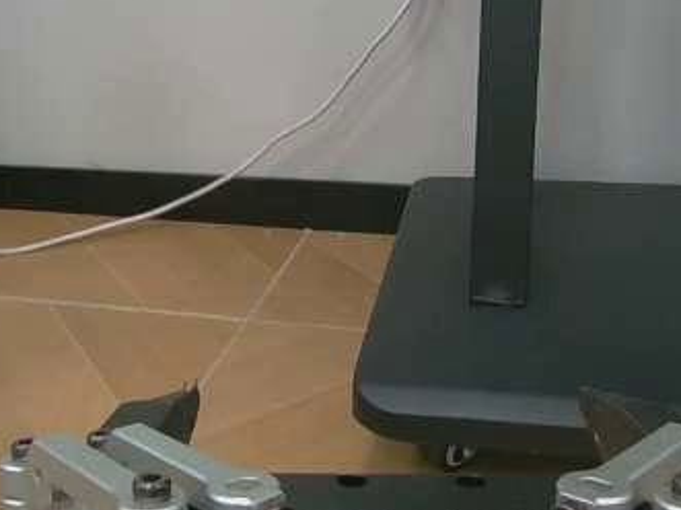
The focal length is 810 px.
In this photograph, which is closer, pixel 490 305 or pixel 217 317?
pixel 490 305

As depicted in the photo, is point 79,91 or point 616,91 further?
point 79,91

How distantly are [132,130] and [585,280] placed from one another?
0.59 m

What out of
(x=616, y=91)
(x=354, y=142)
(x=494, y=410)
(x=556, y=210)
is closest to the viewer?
(x=494, y=410)

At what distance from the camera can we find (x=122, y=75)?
0.95 metres

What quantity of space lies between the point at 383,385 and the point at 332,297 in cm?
31.2

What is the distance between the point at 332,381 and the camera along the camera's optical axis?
658 millimetres

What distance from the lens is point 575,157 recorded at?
858mm

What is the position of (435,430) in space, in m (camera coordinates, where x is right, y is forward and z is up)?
(0.055, 0.474, -0.102)

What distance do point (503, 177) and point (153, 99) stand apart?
536mm

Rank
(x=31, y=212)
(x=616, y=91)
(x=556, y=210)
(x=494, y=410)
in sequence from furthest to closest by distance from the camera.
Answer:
(x=31, y=212) → (x=616, y=91) → (x=556, y=210) → (x=494, y=410)

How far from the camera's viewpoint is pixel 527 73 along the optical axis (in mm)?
541

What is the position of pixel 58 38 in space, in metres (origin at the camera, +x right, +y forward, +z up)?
(-0.335, 0.950, 0.259)

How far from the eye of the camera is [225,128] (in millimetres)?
946

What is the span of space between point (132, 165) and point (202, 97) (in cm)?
13.2

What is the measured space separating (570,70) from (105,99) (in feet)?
1.77

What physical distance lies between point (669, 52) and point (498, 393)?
49.4cm

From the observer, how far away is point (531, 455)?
55.7 centimetres

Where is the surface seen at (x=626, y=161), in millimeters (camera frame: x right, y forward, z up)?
(304, 848, 100)

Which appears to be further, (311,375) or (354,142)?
(354,142)

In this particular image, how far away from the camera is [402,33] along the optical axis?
857 millimetres

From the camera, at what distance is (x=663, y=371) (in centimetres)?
49.6

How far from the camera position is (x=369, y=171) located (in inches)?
36.42
